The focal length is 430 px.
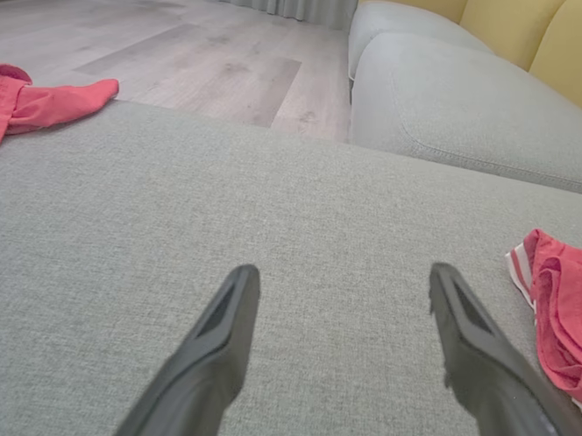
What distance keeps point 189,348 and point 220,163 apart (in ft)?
0.983

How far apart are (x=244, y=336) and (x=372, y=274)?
0.617ft

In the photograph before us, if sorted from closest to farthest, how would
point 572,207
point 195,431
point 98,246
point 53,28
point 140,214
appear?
point 195,431 < point 98,246 < point 140,214 < point 572,207 < point 53,28

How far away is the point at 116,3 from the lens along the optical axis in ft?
9.036

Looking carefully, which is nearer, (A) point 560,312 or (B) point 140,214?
(A) point 560,312

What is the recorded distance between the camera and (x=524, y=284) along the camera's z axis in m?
0.268

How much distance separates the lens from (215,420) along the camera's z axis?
73mm

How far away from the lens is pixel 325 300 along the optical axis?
0.242 metres

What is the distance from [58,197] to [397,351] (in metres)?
0.238

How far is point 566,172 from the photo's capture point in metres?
0.626

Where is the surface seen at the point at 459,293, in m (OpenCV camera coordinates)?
(0.037, 0.017, 0.090)

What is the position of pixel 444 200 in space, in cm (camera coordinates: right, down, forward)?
(13.5, -1.5, 36.5)

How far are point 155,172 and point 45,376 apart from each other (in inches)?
7.12

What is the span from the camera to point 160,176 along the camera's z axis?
0.336 meters

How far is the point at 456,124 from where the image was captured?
68.0cm

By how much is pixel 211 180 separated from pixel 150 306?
0.134 m

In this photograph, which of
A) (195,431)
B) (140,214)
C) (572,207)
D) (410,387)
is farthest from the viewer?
(572,207)

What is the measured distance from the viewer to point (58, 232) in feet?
0.876

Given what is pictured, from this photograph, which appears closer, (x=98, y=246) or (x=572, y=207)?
(x=98, y=246)

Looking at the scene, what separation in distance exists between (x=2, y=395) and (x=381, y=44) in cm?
139.4

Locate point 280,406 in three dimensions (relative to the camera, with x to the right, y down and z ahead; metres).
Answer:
(-0.004, 0.085, 0.189)

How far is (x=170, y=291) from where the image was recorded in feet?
0.773

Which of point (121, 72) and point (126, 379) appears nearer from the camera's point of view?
point (126, 379)
